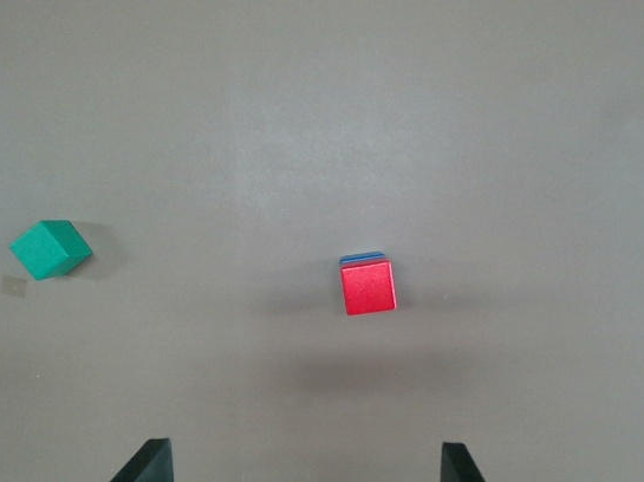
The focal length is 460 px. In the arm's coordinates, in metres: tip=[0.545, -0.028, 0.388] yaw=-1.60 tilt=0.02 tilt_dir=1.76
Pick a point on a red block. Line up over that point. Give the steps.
Red block: at (368, 280)
Going straight down, the gripper lands at: (336, 295)
Offset right in the image ≈ 0.035 m
Offset up in the image ≈ 0.028 m
Image right, in the arm's axes = (cos(yaw), sin(yaw)) = (cos(-1.60), sin(-1.60)) = (-0.029, -1.000)
Image up, in the arm's axes = (-sin(yaw), cos(yaw)) = (1.000, -0.029)
Move = offset right × image right + offset up × image up = 0.035 × (-0.029, -1.000) + 0.028 × (1.000, -0.029) = (0.027, -0.036) m
Goal = tip + move = (0.545, -0.028) + (0.027, -0.036) = (0.572, -0.064) m
Distance to move = √(0.027² + (-0.036)²) = 0.045 m
Lined up already (within 0.02 m)? 0.045 ≥ 0.02, so no
